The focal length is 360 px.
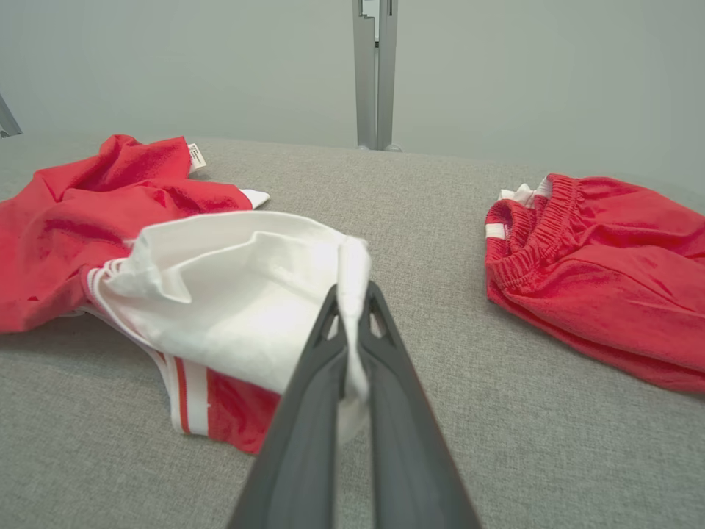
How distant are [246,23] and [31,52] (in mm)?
510

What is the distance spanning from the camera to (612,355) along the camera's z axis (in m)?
0.202

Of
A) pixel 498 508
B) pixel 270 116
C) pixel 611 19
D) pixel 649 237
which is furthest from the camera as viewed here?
pixel 270 116

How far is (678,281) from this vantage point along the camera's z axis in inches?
7.97

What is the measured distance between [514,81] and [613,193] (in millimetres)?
388

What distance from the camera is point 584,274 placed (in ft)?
0.687

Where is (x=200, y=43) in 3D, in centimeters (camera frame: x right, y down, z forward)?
(-27.4, -39.8, 63.2)

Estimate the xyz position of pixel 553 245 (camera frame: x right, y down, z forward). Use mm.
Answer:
(126, -12, 230)

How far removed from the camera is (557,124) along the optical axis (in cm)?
59.1

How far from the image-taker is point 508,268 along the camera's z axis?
21.1cm

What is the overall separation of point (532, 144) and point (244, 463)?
64.7cm

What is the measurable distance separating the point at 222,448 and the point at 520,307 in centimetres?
18.4

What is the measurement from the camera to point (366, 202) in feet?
1.072

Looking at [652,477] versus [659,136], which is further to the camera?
[659,136]

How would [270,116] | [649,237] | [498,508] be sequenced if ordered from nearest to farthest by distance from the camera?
[498,508] → [649,237] → [270,116]

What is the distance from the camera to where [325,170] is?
37.8cm

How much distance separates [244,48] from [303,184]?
427 mm

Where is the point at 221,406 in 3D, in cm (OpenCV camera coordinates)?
(-6.5, 7.1, 17.8)

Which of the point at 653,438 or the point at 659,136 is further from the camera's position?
the point at 659,136

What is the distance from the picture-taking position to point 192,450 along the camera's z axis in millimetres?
182

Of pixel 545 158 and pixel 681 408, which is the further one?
pixel 545 158

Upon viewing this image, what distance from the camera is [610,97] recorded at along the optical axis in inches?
21.44

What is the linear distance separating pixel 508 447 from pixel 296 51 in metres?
0.651
